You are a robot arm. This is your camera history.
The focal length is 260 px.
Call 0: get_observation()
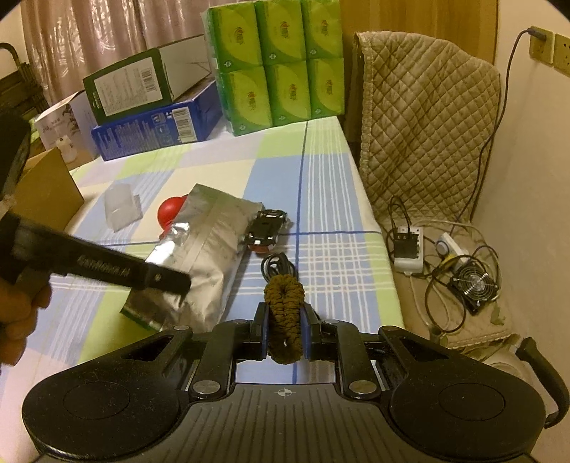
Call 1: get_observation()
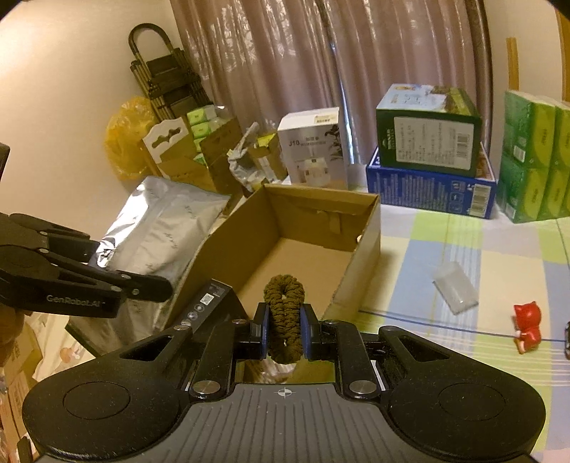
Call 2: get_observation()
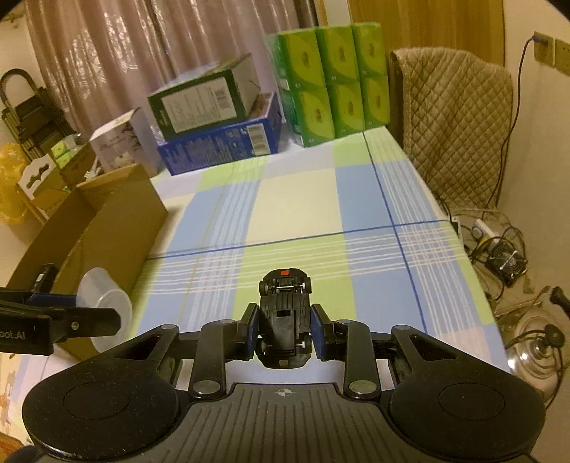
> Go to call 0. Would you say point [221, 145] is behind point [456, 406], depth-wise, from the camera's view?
yes
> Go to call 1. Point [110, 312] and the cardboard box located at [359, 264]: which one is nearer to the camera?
point [110, 312]
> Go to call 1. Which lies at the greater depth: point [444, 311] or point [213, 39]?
point [213, 39]
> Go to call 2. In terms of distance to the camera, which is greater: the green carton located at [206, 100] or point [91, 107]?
point [91, 107]
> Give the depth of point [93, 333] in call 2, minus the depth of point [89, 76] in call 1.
-35.5 in
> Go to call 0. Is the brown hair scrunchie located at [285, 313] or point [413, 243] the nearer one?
the brown hair scrunchie located at [285, 313]
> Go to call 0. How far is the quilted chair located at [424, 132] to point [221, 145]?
19.2 in
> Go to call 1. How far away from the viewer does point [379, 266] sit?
17.3 in
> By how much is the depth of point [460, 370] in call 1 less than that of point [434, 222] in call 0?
25.4 in
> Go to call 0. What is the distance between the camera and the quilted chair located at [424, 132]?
22.0 in
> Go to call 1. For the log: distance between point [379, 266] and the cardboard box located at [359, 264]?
5.3 in
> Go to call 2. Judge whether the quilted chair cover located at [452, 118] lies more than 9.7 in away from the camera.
yes
